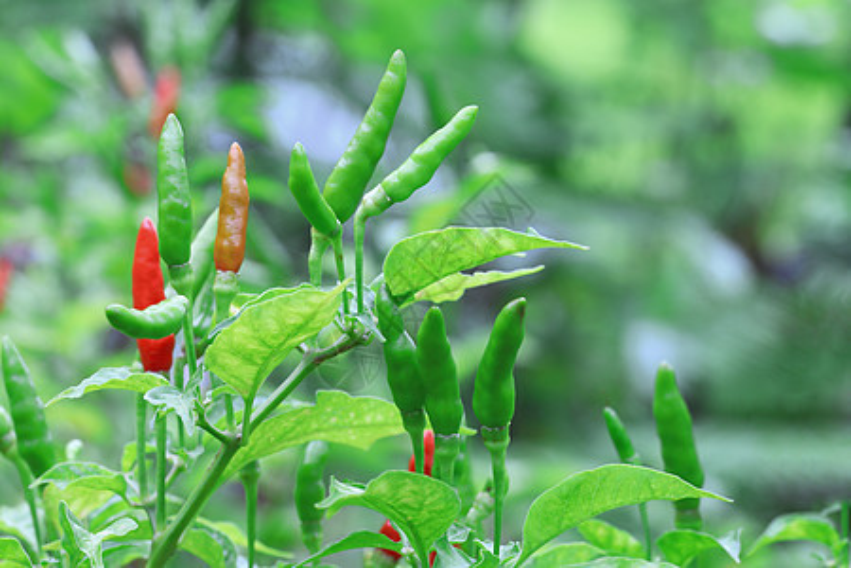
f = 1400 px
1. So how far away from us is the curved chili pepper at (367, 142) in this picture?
I'd estimate 31.5 centimeters.
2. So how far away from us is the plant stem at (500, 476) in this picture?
I'd estimate 31.8 centimeters.
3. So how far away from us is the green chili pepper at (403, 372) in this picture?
I'd estimate 31.0 centimeters.
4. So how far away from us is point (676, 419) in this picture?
I'd estimate 33.9 centimeters.
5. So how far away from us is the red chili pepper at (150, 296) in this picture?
I'd estimate 34.0 centimeters.
